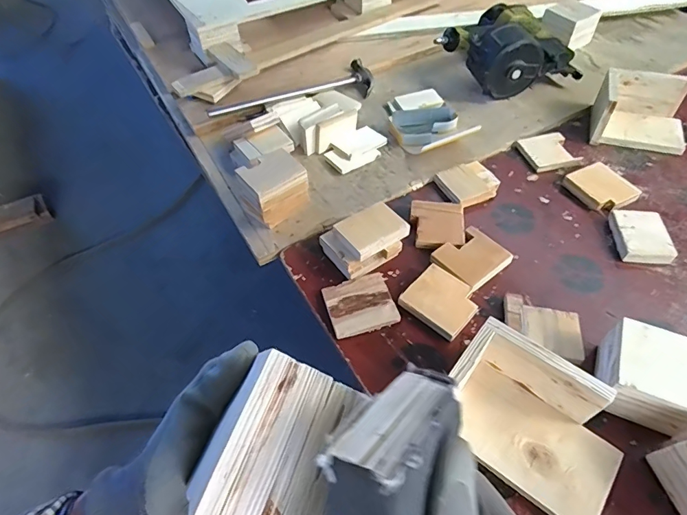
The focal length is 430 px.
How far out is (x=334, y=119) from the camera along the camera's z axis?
78.6cm

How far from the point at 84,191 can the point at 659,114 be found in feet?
6.456

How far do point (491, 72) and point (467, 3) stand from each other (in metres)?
0.377

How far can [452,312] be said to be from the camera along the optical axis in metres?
0.582

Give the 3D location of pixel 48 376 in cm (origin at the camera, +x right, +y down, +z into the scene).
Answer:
(-80.6, 32.5, 117.8)

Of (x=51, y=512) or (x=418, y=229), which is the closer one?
(x=51, y=512)

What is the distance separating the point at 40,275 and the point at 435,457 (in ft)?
5.097

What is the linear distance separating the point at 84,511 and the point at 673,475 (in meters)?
0.532

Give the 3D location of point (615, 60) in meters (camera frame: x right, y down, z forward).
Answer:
(0.601, -0.435, 0.954)

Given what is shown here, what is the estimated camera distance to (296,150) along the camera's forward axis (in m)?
0.821

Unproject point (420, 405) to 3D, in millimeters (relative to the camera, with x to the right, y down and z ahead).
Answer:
(37, 71, 208)

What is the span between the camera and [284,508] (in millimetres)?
219

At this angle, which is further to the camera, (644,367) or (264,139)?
(264,139)

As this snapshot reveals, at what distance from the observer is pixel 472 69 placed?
0.886 m

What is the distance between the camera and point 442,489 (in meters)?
0.188

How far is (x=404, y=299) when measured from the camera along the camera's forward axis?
600 millimetres

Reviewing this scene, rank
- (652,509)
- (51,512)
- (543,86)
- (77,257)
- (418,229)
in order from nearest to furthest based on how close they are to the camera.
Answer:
(51,512) < (652,509) < (418,229) < (543,86) < (77,257)

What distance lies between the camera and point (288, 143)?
0.769 m

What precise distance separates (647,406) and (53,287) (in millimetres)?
1493

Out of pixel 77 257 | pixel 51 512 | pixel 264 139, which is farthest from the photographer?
pixel 77 257

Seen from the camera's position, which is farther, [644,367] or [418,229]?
[418,229]

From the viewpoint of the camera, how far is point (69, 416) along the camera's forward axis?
115.1 centimetres

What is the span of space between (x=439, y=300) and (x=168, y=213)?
116.2 cm
